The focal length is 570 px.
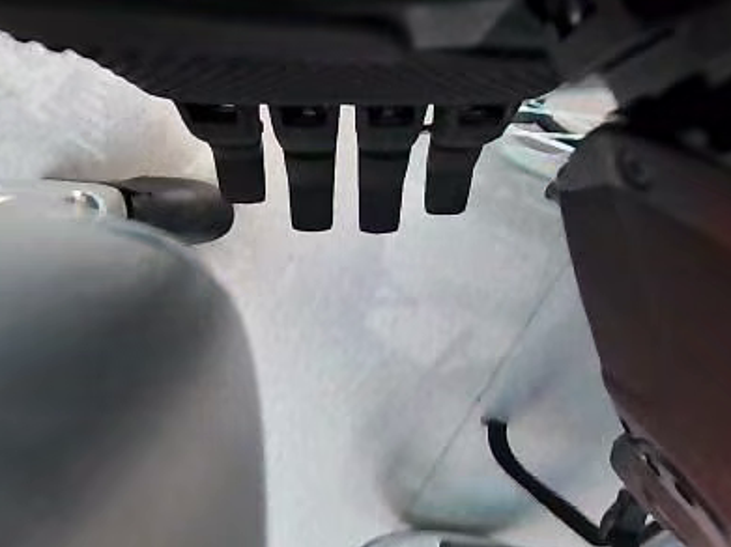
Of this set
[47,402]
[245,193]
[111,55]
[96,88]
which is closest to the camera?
[111,55]

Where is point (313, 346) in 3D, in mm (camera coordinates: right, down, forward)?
(-58, 80, 628)

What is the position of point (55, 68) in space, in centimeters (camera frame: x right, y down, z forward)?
(-29.0, -19.3, 52.7)

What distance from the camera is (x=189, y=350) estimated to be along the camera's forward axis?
143 millimetres

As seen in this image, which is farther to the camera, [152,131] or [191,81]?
[152,131]

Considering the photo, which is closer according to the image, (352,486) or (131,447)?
(131,447)

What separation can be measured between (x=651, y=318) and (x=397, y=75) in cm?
4.2

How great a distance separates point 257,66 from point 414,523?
0.711 metres

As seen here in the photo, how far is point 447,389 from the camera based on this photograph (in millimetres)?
686

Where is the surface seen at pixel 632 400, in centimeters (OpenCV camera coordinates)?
(3.9, 1.8, 8.4)

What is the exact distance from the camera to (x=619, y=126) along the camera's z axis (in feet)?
0.204

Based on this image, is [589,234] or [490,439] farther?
[490,439]

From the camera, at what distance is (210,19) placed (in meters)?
0.054

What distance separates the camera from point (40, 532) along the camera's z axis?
0.379 feet

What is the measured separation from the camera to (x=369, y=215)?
0.566 ft

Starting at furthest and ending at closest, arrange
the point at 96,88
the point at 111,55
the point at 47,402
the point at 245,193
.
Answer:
1. the point at 96,88
2. the point at 245,193
3. the point at 47,402
4. the point at 111,55

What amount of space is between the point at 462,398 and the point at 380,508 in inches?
6.50

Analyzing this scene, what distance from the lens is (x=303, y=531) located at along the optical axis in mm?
648

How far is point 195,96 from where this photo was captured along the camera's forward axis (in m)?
0.084

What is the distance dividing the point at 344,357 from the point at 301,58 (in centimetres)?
59.1

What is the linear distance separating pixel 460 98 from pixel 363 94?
0.013 m

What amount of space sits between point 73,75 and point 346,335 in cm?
37.6

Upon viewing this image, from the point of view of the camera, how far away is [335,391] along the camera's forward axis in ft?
2.108
